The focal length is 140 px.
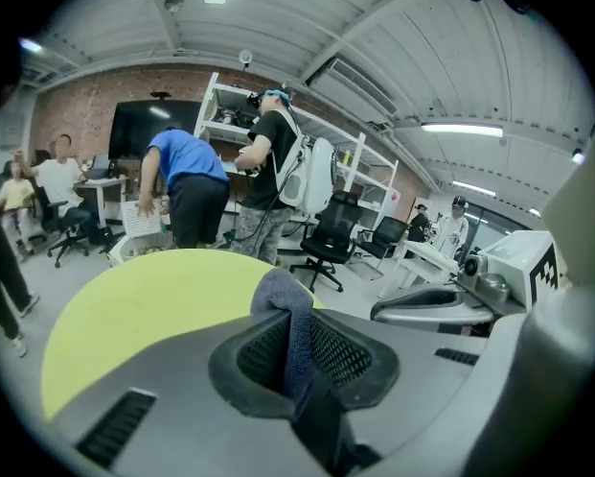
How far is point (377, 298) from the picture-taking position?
5.749 feet

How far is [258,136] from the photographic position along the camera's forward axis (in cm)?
63.4

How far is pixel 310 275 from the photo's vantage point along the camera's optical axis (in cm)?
187.8

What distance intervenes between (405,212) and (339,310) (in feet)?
15.254

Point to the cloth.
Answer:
(300, 335)

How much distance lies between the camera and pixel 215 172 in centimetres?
75.3

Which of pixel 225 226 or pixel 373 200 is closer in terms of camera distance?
pixel 225 226

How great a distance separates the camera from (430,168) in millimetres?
3336

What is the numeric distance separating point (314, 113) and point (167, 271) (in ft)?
9.895

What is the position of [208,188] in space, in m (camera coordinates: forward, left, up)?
(0.718, 0.493, 0.275)

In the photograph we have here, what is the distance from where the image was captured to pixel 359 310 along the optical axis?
4.872 feet

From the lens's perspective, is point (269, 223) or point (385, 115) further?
point (385, 115)

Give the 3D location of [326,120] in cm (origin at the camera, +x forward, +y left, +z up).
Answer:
(224.9, -51.8, 219.3)

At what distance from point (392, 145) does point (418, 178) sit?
7.618 ft

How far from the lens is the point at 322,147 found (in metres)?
0.669

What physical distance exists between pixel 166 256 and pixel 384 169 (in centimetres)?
419.4

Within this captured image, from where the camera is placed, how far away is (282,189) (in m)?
0.734

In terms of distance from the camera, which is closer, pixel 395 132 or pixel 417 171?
pixel 395 132
